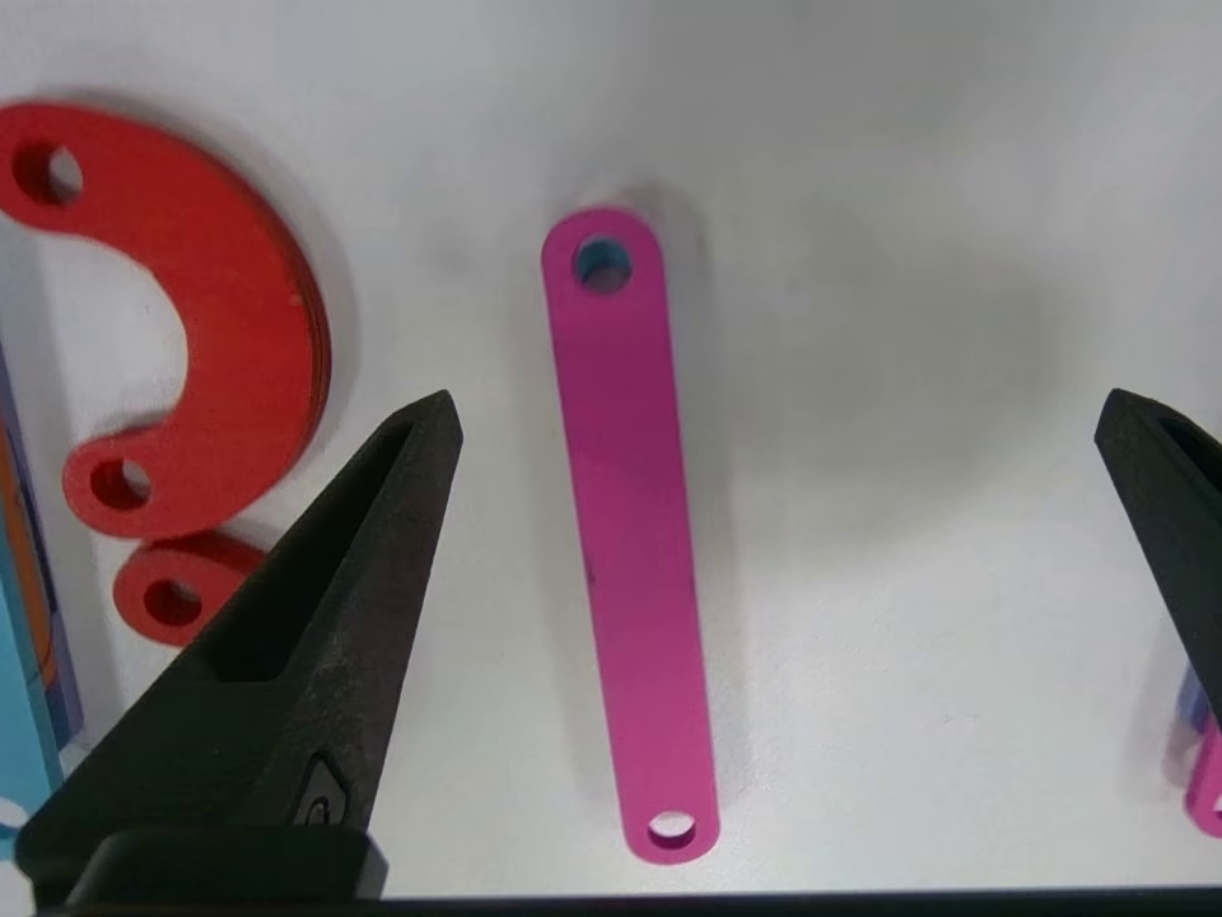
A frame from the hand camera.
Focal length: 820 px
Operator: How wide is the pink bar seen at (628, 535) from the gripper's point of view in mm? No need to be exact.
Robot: 20
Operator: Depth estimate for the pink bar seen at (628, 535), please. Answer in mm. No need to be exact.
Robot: 147
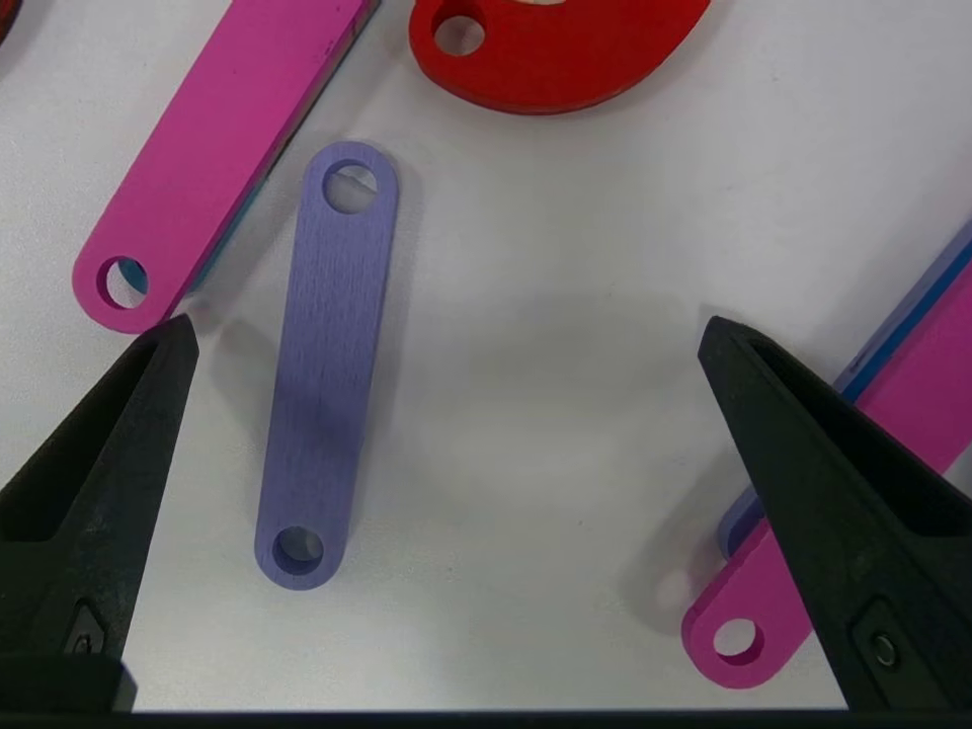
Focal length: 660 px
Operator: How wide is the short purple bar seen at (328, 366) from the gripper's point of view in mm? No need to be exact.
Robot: 19
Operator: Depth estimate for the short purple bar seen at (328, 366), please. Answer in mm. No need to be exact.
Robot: 126
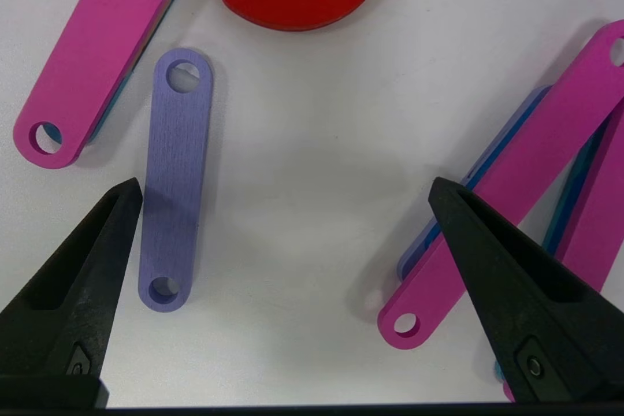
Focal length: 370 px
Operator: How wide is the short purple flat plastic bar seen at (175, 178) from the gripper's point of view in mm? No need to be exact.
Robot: 19
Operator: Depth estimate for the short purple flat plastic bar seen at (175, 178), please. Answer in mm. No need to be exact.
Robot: 122
